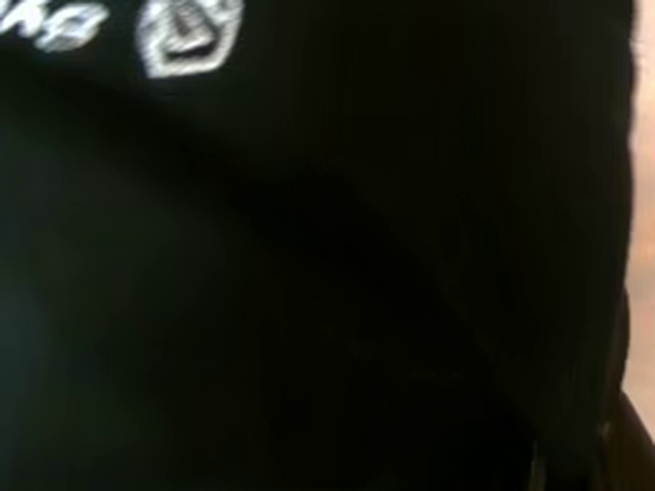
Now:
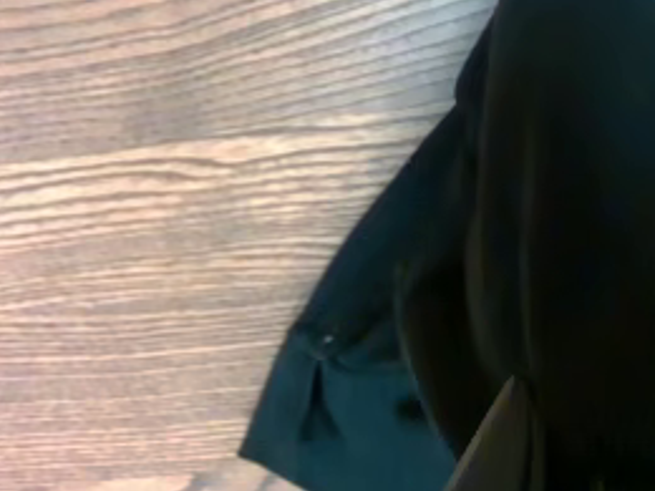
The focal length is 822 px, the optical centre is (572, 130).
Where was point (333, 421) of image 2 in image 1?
out of view
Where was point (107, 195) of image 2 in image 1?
out of view
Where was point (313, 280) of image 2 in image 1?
out of view
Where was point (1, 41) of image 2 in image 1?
out of view
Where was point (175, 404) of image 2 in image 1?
out of view
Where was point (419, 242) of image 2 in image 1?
out of view
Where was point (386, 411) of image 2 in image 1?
out of view
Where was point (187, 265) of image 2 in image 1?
out of view
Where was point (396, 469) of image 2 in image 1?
out of view
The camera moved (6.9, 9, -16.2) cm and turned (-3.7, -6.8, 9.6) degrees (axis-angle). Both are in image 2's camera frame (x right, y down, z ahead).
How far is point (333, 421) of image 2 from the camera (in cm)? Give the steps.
Same point in image 1: out of view, so can't triangulate
Depth ~ 37.2 cm
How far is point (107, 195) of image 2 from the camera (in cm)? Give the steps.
Same point in image 1: out of view, so can't triangulate
Depth ~ 37.2 cm
